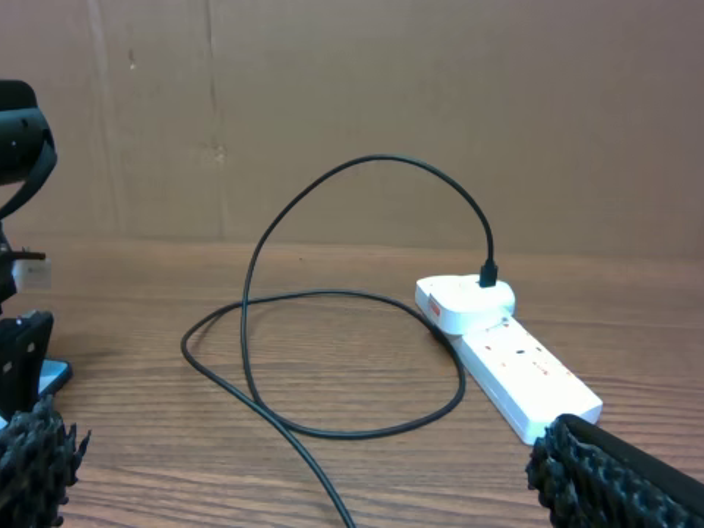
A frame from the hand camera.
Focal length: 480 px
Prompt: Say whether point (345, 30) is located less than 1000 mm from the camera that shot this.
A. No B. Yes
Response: B

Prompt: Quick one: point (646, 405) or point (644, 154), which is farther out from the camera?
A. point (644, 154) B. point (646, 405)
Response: A

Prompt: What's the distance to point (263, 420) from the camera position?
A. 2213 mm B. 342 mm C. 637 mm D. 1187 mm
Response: B

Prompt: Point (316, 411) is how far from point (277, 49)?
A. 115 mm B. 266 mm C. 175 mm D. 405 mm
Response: D

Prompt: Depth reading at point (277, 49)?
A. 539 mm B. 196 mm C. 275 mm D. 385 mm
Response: A

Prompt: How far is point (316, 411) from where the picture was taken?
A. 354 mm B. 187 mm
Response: A

